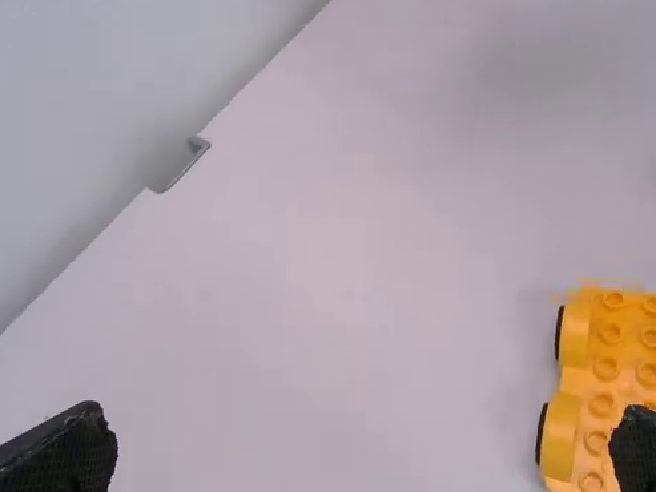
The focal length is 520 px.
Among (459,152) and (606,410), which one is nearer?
(606,410)

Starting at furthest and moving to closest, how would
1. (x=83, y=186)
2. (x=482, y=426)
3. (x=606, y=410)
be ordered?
(x=83, y=186) → (x=482, y=426) → (x=606, y=410)

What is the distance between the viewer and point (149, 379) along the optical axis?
1.113ft

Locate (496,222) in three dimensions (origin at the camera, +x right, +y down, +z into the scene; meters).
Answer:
(0.100, -0.014, 0.302)

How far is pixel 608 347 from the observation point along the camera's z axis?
0.710 feet

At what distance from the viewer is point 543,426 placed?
7.97 inches

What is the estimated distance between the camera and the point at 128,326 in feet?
1.24

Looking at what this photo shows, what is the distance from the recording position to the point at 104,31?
438 mm

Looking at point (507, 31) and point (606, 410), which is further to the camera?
point (507, 31)

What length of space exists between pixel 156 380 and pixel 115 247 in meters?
0.15

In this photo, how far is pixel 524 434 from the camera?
0.752 ft

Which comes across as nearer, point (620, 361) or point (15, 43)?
point (620, 361)

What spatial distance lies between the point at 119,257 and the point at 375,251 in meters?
0.23

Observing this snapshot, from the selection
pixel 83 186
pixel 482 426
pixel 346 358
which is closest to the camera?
pixel 482 426

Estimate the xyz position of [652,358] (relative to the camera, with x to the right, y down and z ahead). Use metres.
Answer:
(0.135, 0.047, 0.207)

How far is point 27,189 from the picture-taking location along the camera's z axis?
436mm

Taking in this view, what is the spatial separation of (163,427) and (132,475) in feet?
0.10

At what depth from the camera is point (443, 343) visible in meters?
0.27

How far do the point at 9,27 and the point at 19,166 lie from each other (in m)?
0.10

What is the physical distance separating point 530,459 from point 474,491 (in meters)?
0.03

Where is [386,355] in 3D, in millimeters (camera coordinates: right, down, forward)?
(32, 60, 281)

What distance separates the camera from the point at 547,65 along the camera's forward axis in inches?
14.34

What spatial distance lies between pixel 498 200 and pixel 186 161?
0.31 metres
